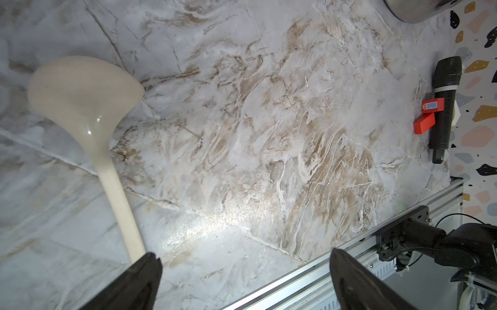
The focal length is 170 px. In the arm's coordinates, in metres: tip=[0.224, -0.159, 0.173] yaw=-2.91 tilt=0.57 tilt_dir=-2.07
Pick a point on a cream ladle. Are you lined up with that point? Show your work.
Cream ladle: pixel (83, 93)
Spot straight below the gripper: (200, 193)
Error right in the picture ≈ -0.104 m
Error up in the picture ≈ 0.104 m
Picture right, in the arm's axes = (cos(yaw), sin(yaw)) = (cos(-2.91), sin(-2.91)) = (-0.973, -0.230)
Picture up, in the arm's axes = (-sin(yaw), cos(yaw)) = (0.230, -0.973)
Move = error right × picture right + error up × picture up = -0.104 × (-0.973, -0.230) + 0.104 × (0.230, -0.973) = (0.125, -0.077) m
Goal = tip + move = (0.224, -0.159) + (0.125, -0.077) = (0.349, -0.236) m
Length of the move = √(0.125² + (-0.077)²) = 0.147 m
Lined up (within 0.02 m)? 0.147 ≥ 0.02, so no
